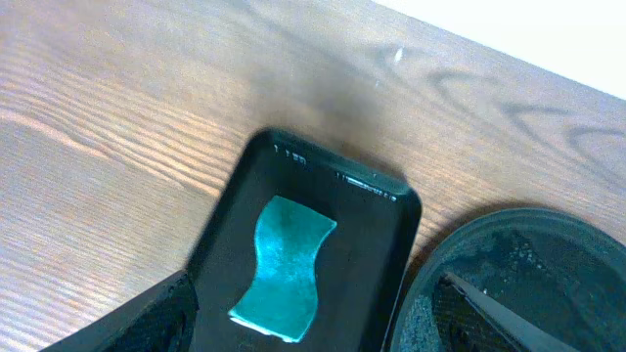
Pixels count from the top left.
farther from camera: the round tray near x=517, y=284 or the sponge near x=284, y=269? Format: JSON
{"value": "round tray"}
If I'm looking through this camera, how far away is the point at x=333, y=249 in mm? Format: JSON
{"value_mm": 327}
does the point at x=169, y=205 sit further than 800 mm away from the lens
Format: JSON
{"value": false}
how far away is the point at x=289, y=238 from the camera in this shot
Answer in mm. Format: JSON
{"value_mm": 297}
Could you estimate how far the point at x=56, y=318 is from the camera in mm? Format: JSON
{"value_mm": 276}
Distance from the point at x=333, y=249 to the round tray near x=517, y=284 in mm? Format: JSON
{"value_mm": 212}
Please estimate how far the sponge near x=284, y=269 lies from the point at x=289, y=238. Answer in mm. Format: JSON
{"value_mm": 28}
